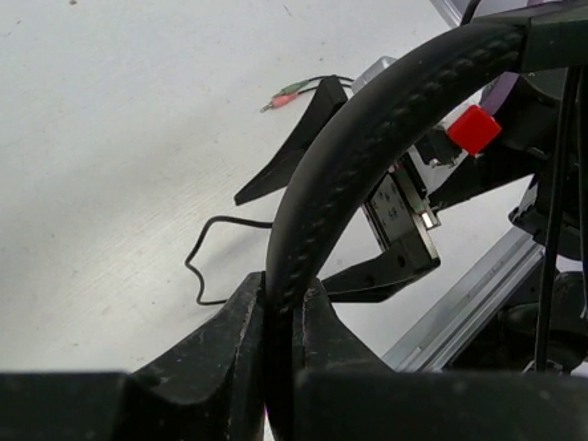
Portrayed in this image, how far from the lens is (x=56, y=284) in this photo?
46.4 cm

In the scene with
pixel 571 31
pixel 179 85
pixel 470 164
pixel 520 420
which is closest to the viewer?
pixel 520 420

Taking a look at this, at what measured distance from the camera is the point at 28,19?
51.1 cm

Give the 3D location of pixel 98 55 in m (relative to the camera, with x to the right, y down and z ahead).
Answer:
(-0.195, -0.165, 0.524)

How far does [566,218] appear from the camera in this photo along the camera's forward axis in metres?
0.325

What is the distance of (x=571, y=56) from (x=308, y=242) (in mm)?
68

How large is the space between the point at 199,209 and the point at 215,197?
2.1cm

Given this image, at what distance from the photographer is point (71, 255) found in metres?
0.474

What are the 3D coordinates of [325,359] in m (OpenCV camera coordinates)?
(0.005, 0.022, 0.083)

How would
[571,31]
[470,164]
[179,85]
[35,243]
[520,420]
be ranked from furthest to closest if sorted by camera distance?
[179,85] → [35,243] → [470,164] → [571,31] → [520,420]

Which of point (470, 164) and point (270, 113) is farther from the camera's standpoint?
point (270, 113)

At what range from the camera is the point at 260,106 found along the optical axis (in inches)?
22.35

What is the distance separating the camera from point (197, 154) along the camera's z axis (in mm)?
533

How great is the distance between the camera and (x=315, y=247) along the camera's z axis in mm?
113

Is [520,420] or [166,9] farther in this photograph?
[166,9]

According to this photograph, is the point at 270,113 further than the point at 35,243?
Yes

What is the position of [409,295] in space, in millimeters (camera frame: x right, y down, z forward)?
(128, 83, 572)

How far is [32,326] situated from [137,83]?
25.3 cm

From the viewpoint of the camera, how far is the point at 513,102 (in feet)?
0.950

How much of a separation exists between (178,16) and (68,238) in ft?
0.862

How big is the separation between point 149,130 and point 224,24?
15.4 centimetres

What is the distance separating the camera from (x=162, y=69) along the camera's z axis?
542mm

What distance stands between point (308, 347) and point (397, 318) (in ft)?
1.613
